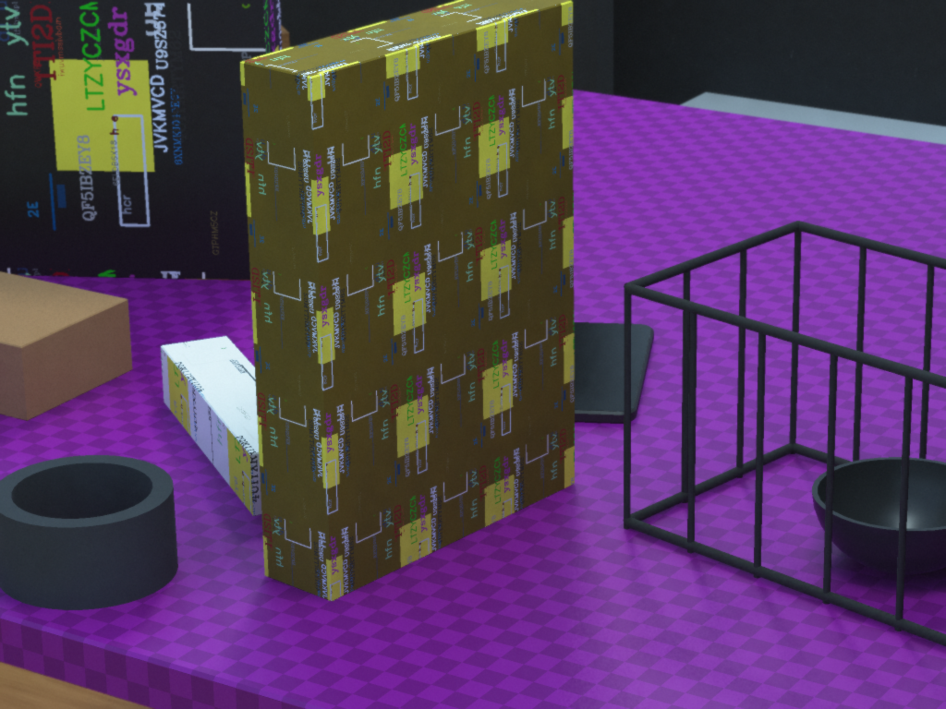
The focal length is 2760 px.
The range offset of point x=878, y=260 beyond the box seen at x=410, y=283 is 0.52 m.
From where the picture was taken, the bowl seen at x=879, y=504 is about 1.54 m away.
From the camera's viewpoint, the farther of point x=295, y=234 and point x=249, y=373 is point x=249, y=373.
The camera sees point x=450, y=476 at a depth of 1.52 m.
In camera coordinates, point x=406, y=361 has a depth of 1.47 m.
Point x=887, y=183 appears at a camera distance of 2.15 m.
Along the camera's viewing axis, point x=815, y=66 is 3.47 m out.
